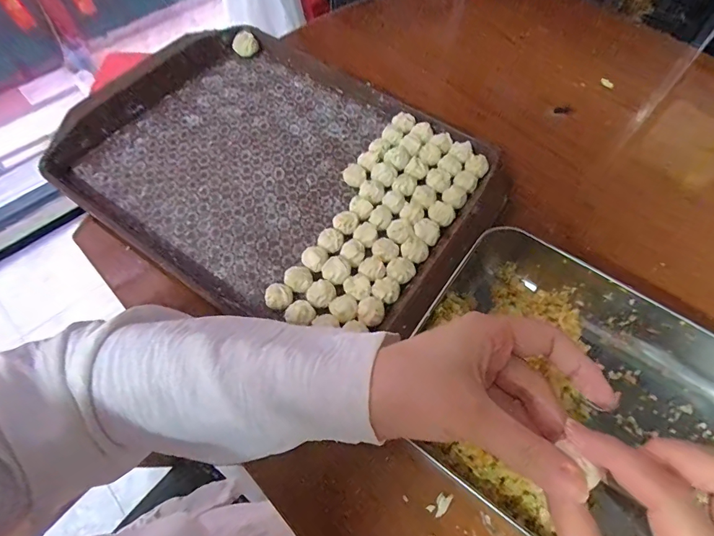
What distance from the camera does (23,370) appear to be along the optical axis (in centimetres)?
25.4

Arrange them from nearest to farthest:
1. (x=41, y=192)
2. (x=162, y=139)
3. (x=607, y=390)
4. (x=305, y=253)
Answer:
(x=607, y=390) → (x=305, y=253) → (x=162, y=139) → (x=41, y=192)

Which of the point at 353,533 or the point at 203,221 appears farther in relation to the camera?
the point at 203,221

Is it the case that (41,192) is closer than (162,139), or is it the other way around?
(162,139)

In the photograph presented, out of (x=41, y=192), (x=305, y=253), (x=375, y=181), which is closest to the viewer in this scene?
(x=305, y=253)

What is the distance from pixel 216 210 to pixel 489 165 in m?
0.279

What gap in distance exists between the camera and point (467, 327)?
0.724ft

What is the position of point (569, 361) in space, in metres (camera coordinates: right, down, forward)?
(0.118, 0.052, 0.218)

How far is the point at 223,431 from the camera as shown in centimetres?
25.0

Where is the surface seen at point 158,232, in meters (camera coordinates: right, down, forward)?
(-0.187, -0.033, 0.372)

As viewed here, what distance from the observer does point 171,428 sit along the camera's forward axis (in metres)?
0.250

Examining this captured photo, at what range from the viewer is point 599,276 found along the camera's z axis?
31.6 cm

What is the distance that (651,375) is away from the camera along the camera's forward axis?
32.6 centimetres

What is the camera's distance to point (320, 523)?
0.275 m

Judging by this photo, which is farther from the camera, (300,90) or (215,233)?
(300,90)

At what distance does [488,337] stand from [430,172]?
0.228m

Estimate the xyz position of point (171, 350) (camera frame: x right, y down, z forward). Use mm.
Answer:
(-118, 52, 250)

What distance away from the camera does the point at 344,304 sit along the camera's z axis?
328 mm

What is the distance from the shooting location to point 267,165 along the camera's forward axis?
1.352 ft

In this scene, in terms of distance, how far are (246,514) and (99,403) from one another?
1.087 feet

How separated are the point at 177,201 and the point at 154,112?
141mm

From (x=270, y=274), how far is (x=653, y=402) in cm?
33.1

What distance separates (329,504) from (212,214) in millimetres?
270
